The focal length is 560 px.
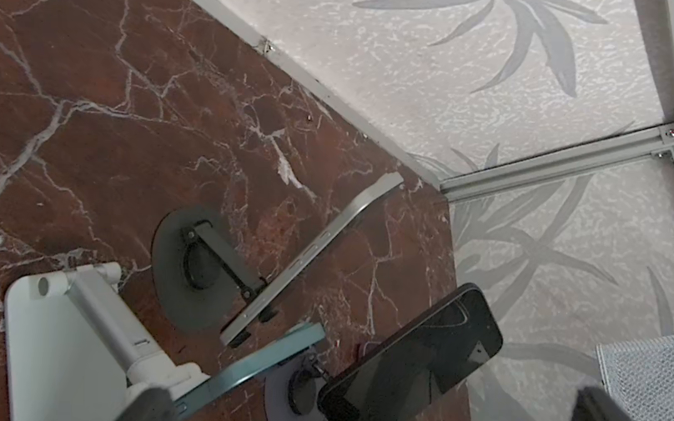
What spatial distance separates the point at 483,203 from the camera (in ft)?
3.132

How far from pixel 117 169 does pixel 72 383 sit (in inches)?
4.86

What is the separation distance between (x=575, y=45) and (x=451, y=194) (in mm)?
379

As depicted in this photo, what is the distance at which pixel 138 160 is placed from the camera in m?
0.403

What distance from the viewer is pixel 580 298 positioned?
2.754 feet

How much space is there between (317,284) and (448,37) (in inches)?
11.34

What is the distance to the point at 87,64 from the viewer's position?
1.234 feet

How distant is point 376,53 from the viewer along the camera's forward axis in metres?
0.630

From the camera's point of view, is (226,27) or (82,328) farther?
(226,27)

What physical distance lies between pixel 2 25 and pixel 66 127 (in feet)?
0.219

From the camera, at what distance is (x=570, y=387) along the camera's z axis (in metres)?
0.825

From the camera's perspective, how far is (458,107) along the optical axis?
75.1 centimetres

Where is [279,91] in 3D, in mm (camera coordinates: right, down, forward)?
(-57, -115, 563)

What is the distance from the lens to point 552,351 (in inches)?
33.40

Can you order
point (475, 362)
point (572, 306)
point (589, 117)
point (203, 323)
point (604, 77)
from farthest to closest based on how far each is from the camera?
point (572, 306), point (589, 117), point (604, 77), point (475, 362), point (203, 323)

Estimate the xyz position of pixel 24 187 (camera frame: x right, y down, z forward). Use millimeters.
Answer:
(-175, -15, 333)

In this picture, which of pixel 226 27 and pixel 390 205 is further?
pixel 390 205

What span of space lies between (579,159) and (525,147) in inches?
3.37

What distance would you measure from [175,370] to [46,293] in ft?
0.255

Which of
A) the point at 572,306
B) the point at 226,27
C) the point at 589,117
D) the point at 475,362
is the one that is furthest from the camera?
the point at 572,306

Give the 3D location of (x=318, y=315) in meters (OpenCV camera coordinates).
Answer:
(-0.015, 0.088, 0.560)

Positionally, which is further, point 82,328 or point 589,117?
point 589,117

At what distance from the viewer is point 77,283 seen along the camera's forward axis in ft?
1.059
